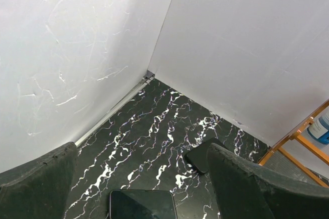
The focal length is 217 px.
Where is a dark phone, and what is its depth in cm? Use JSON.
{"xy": [142, 206], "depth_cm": 46.8}
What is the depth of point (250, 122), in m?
0.775
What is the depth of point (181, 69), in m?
0.797
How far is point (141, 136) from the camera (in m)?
0.617
